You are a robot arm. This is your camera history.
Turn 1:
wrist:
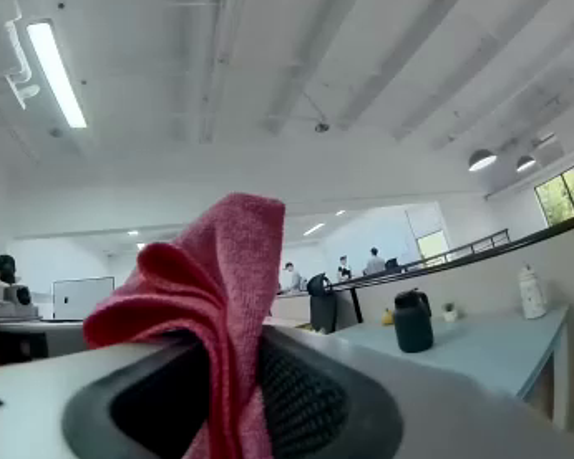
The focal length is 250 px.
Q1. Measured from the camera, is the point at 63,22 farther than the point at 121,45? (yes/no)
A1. no

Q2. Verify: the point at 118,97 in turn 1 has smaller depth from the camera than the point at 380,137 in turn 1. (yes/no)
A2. yes

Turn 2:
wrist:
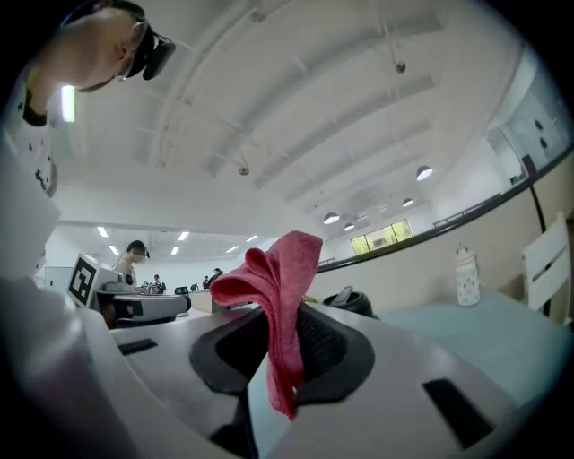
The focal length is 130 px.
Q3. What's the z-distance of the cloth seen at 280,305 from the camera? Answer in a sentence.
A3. The cloth seen at 280,305 sits about 0.09 m away.

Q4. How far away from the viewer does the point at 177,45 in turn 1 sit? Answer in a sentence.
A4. The point at 177,45 in turn 1 sits about 1.94 m away.

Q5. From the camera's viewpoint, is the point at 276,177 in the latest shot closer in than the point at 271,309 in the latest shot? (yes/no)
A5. no

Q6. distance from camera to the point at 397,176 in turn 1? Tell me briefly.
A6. Maybe 4.84 m.

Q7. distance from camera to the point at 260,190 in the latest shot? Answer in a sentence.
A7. The point at 260,190 in the latest shot sits about 4.09 m away.

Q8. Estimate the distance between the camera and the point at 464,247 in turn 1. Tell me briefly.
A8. 5.16 m from the camera.

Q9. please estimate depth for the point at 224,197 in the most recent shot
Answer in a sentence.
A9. That's 3.01 m.

